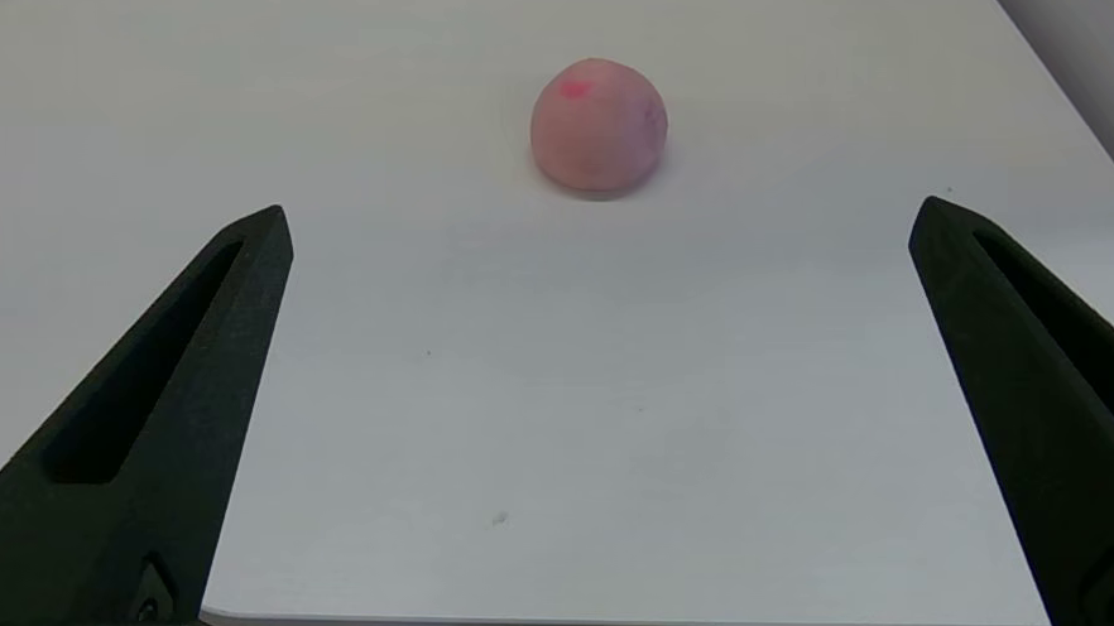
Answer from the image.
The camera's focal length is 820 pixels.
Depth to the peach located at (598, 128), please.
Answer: 349 millimetres or so.
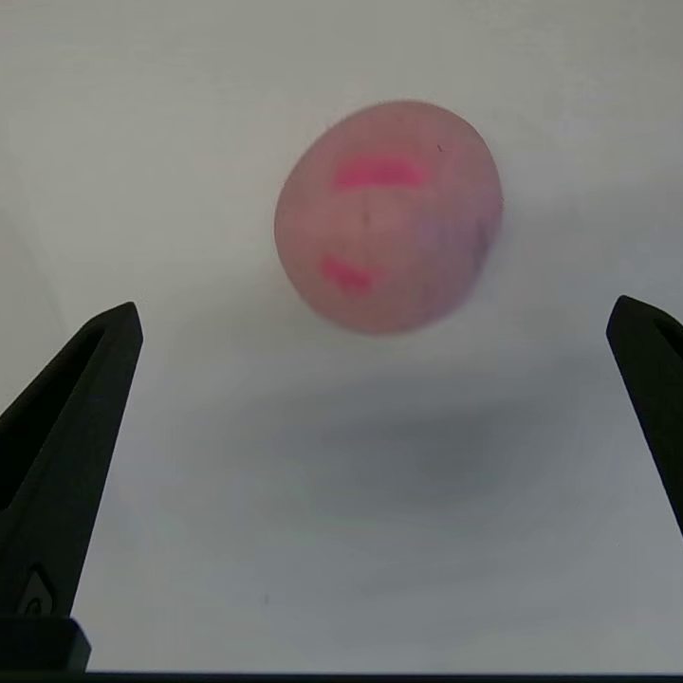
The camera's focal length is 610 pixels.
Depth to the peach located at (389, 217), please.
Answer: 209 millimetres or so.
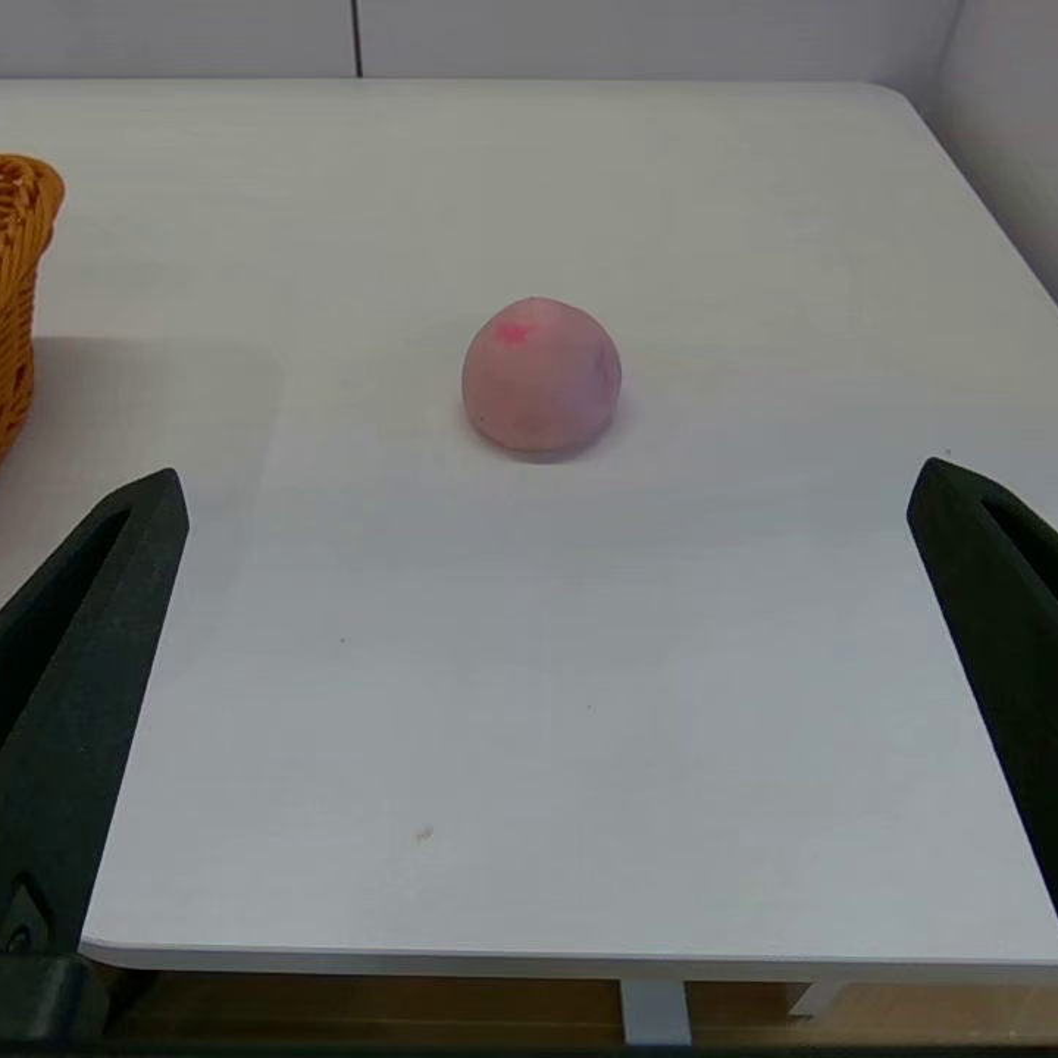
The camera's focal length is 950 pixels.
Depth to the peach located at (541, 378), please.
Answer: 350 millimetres or so.
